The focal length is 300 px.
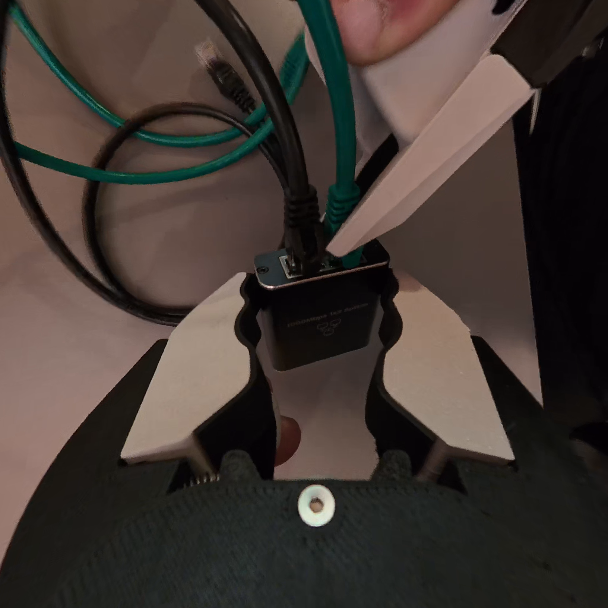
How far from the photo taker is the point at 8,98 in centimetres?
16.5

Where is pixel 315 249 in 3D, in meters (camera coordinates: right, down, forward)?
(0.005, -0.020, 0.106)

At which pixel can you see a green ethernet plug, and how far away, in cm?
(342, 203), 9.8 cm

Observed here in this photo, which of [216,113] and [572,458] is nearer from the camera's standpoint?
[572,458]

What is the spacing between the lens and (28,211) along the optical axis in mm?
139

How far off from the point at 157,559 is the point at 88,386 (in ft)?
0.581

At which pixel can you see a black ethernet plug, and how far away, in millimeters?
(301, 226), 100 millimeters

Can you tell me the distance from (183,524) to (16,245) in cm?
19.6

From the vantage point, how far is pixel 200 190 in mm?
193

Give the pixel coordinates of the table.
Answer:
[57,346]

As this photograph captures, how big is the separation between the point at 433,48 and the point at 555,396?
1.233 ft

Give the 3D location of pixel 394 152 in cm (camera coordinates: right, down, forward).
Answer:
(3.3, -5.5, 10.5)

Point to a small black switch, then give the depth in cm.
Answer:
(320, 331), 13.2 cm

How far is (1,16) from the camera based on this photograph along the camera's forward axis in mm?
93

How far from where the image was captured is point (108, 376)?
189mm

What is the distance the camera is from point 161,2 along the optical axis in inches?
6.99

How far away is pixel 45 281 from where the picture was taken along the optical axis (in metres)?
0.177

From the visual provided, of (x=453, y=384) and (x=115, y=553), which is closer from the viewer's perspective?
(x=115, y=553)

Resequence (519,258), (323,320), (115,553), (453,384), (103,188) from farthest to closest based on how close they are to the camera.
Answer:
(519,258) > (103,188) > (323,320) > (453,384) > (115,553)

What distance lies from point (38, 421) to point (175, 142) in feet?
0.590

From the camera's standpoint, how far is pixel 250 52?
0.233 ft
